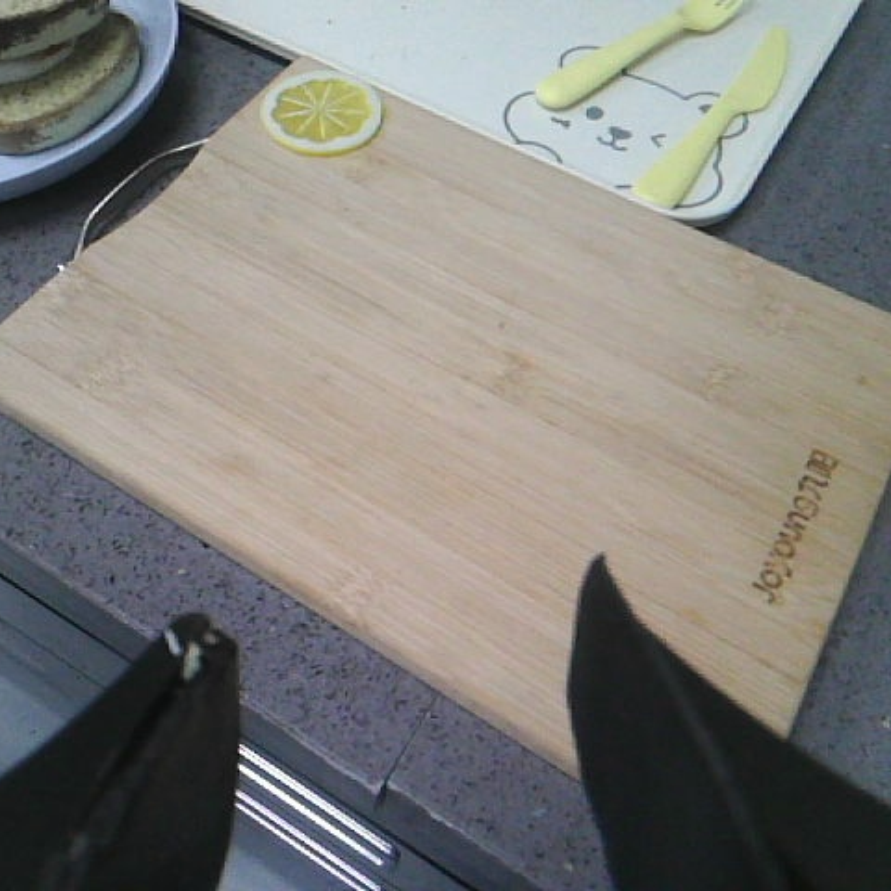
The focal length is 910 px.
<question>how do i move the hand so it points straight at the white tray at (x=470, y=60), left/right and up/down
(a) left by 2 inches, up by 3 inches
(b) right by 2 inches, up by 3 inches
(c) left by 2 inches, down by 3 inches
(d) right by 2 inches, down by 3 inches</question>
<answer>b</answer>
<question>Moving forward 10 inches along where it's aimed, does the hand stay short of the lemon slice at (x=318, y=112)?
(a) No
(b) Yes</question>
<answer>b</answer>
<question>Need to know: does aligning with the wooden cutting board at (x=420, y=372) require a leftward move of the jaws?
(a) Yes
(b) No</question>
<answer>b</answer>
<question>Gripper needs to go left or right to reach the lemon slice at (x=318, y=112)?
(a) left
(b) right</question>
<answer>a</answer>
<question>To point my fingers straight at the lemon slice at (x=318, y=112), up or down in my image?
(a) up
(b) down</question>
<answer>a</answer>
